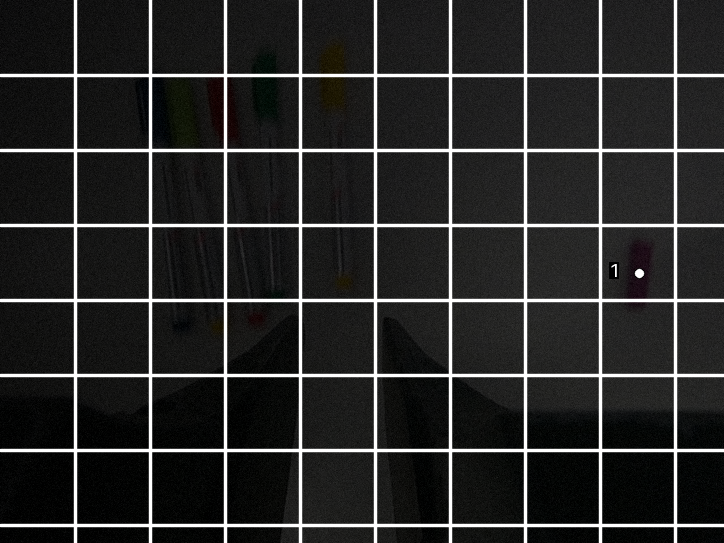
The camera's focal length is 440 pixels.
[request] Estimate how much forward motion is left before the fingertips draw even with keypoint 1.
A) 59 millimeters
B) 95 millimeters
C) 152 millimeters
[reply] B) 95 millimeters
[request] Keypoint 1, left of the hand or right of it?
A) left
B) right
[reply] B) right
